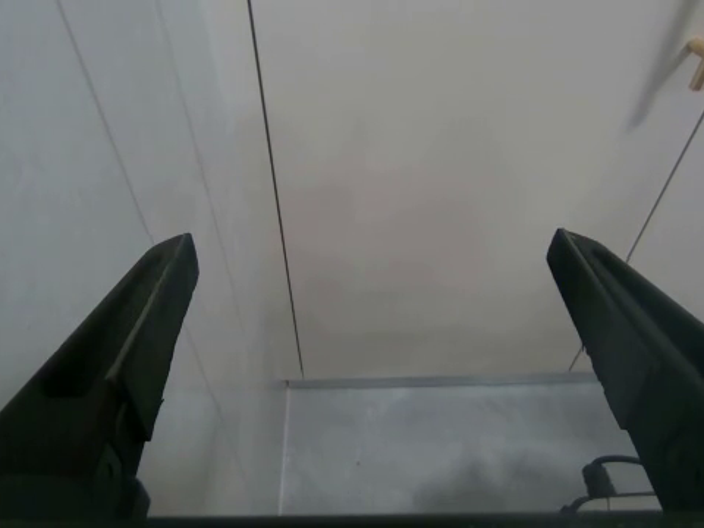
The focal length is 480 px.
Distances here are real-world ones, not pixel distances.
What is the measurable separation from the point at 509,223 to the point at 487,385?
1.171 feet

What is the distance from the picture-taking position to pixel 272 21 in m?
0.35

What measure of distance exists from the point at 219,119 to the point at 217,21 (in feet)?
0.23

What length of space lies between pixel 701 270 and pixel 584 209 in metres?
0.20

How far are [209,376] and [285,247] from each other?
0.20 m

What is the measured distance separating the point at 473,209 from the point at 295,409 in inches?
16.86

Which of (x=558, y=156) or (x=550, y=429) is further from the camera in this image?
(x=550, y=429)

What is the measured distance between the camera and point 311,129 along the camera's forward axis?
0.42 meters

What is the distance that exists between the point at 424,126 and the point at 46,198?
330mm

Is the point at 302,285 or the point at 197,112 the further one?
the point at 302,285

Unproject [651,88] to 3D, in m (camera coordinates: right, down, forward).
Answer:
(0.256, -0.150, 0.410)

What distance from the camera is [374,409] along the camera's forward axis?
74.0cm

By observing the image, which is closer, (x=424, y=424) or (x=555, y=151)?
(x=555, y=151)

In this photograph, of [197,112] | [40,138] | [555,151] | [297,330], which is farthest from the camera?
[297,330]

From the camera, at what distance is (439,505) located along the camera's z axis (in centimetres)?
64.9

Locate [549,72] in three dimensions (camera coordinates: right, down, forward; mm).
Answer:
(162, -158, 395)

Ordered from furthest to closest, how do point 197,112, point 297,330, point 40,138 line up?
point 297,330 → point 197,112 → point 40,138

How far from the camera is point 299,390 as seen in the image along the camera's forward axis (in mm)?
750

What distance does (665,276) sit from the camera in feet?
1.88

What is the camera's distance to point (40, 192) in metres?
0.15

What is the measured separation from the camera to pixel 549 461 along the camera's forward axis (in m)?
0.70

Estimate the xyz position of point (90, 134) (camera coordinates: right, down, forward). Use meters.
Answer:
(-0.102, -0.050, 0.181)

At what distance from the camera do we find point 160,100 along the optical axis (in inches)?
9.88
